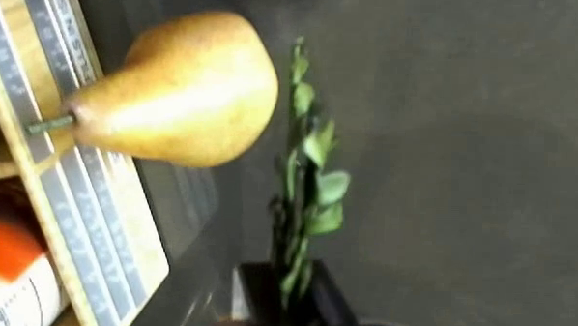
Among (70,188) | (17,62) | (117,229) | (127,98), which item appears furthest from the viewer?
(117,229)

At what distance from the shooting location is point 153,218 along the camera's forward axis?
0.401m

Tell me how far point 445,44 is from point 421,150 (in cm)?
4.8

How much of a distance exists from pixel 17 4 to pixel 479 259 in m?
0.241

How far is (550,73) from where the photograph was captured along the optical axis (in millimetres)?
313

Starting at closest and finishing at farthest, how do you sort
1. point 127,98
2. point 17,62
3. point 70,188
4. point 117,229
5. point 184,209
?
point 127,98
point 17,62
point 70,188
point 117,229
point 184,209

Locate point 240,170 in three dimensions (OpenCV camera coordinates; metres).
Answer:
(-0.026, 0.004, 0.372)

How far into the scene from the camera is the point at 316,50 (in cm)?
33.6

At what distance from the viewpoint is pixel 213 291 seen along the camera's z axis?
0.407m

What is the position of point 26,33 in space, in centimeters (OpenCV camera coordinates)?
(-11.4, -5.7, 30.1)

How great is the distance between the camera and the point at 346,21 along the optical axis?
328 mm

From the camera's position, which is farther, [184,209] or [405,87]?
[184,209]

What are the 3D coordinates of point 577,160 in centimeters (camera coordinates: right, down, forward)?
(11.7, 0.0, 32.3)

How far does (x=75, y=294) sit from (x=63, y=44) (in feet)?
0.387

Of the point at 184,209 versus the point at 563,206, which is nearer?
the point at 563,206

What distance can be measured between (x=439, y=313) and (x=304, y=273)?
23.0 cm

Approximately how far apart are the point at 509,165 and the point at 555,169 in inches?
0.69

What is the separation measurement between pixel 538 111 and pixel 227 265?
6.85 inches

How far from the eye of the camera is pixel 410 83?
33.0cm

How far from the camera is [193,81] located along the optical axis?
11.05 inches

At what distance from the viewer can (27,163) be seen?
11.35 inches

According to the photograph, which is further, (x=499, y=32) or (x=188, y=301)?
(x=188, y=301)

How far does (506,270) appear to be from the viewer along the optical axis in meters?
0.351
